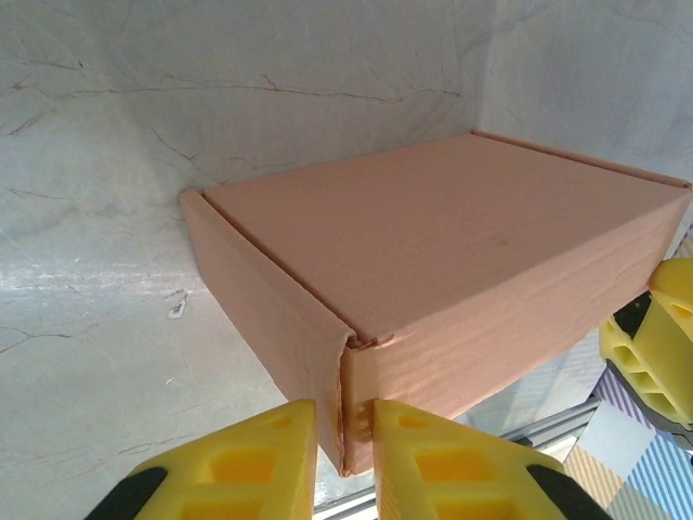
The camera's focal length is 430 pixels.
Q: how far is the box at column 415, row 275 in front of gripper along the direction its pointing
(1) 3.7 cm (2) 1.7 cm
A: 2
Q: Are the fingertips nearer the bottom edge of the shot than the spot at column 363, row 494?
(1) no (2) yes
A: 1
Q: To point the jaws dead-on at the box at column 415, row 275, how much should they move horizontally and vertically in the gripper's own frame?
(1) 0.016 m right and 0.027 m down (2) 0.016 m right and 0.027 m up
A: 2
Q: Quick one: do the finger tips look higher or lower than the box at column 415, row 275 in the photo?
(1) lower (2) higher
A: 1
